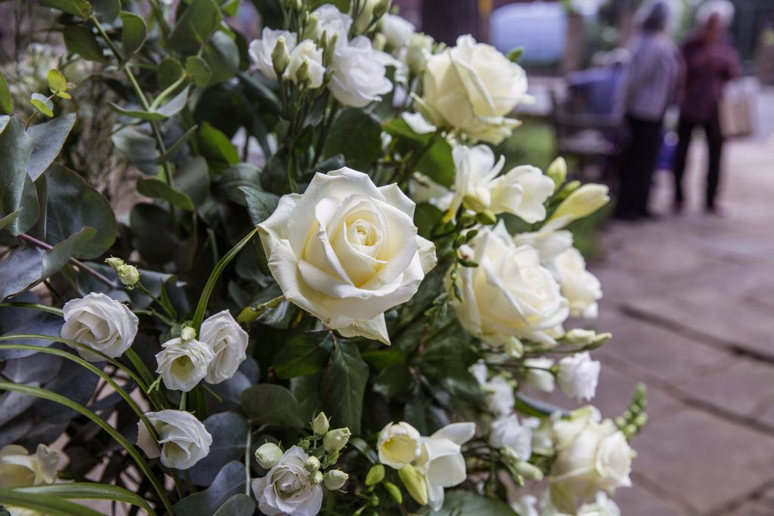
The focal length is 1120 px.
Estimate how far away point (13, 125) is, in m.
0.615
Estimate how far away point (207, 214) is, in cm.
73.3
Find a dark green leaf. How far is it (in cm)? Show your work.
Location: (77, 212)
Opposite edges: (49, 167), (103, 252)
Size in the image = √((103 − 49)² + (252 − 167)²) = 101 px
Actual size ≈ 6.2 cm
Distance = focal length × actual size / size in the image = 1120 × 6.2 / 101 = 68.8 cm
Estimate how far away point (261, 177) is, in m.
0.722
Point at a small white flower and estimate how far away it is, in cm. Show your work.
Location: (99, 325)
Opposite edges: (63, 310), (134, 338)
Size in the image = √((134 − 63)² + (338 − 310)²) = 76 px
Actual size ≈ 4.1 cm
Distance = focal length × actual size / size in the image = 1120 × 4.1 / 76 = 60.4 cm
